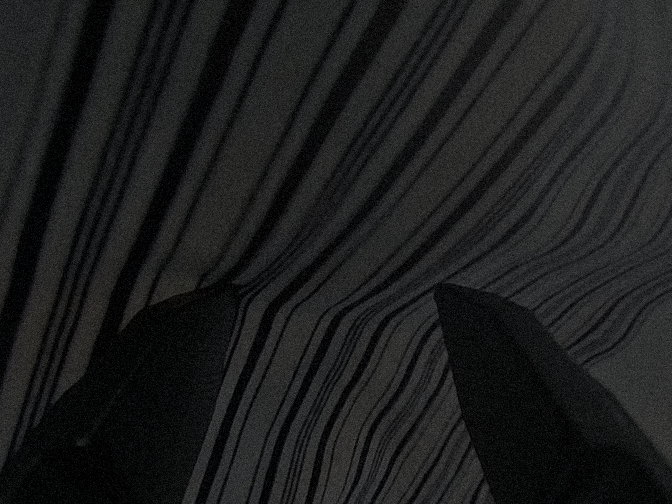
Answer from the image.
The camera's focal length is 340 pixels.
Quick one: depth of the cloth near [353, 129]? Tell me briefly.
It's about 3.3 inches away.
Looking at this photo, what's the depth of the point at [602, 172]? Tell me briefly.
Around 4.5 inches.
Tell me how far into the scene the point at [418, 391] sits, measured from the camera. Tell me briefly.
Approximately 5.3 inches.
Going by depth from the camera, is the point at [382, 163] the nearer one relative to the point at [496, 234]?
yes
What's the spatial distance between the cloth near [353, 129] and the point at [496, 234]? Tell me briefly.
Best guess: 2.4 inches.
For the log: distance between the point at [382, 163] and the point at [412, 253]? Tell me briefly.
It's about 1.3 inches.
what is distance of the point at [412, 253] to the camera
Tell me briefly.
It's 4.2 inches away.
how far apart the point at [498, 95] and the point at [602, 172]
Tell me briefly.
About 2.2 inches apart.
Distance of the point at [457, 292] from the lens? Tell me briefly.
About 3.5 inches.
